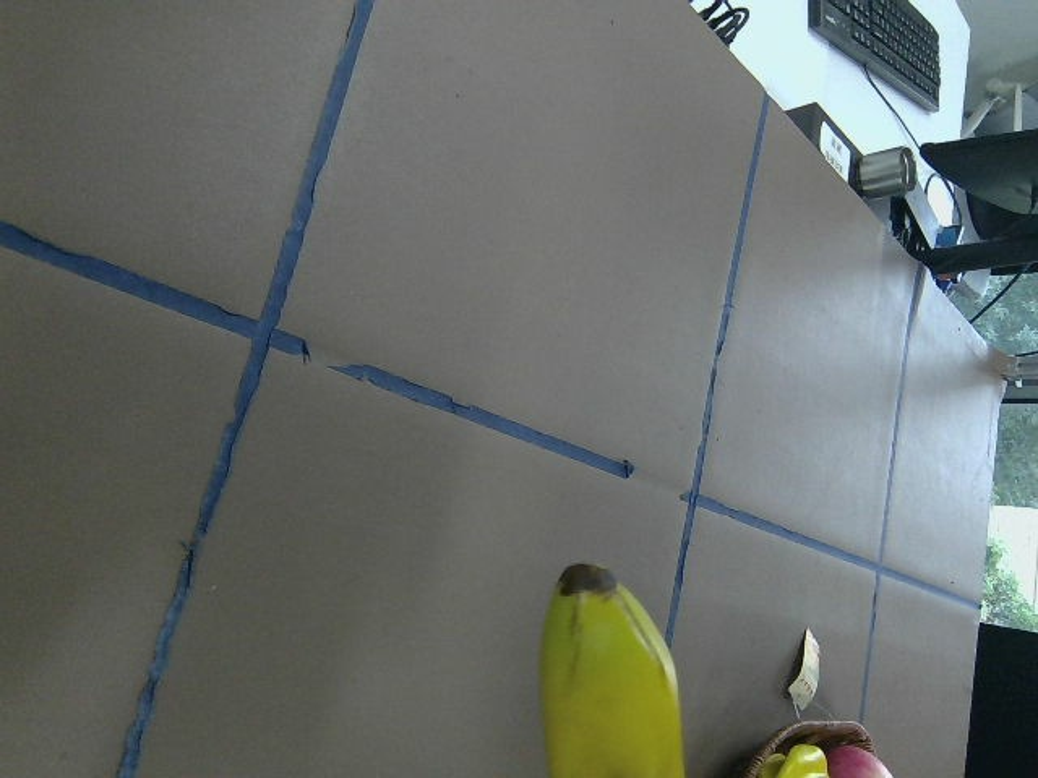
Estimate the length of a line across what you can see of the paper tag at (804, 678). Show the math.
Actual size ≈ 7.0 cm
Edge pixels: (797, 706), (816, 641)
Size in pixels = √((816 - 797)² + (706 - 641)²) = 68 px
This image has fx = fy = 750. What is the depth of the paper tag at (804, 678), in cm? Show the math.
Depth = focal length · actual size / size in pixels = 750 · 7.0 / 68 = 77.2 cm
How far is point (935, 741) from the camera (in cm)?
102.1
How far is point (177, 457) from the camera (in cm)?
35.5
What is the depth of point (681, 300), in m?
0.63
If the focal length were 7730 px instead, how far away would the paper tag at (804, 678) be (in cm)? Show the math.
Depth = focal length · actual size / size in pixels = 7730 · 7.0 / 68 = 795.7 cm
